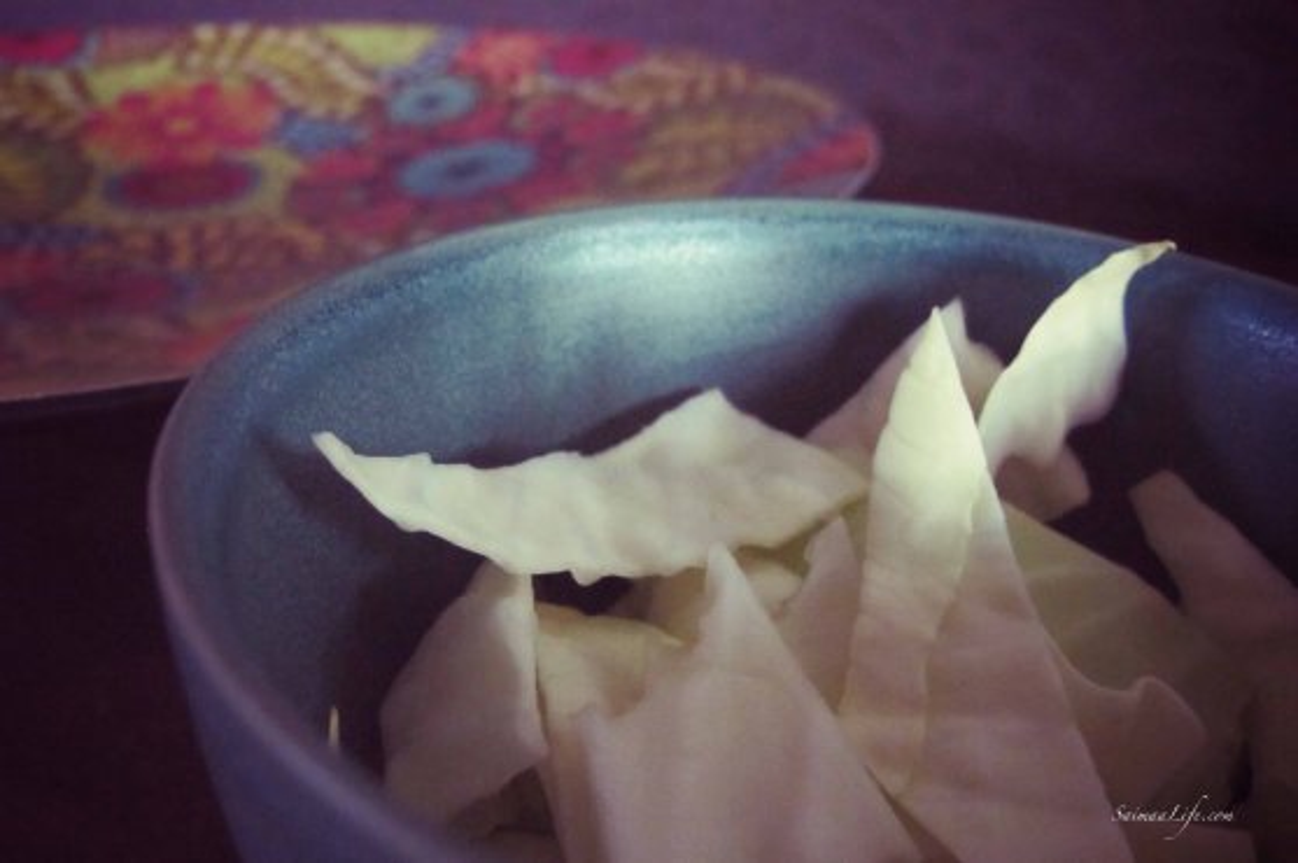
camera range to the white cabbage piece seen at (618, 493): 30.7 cm.
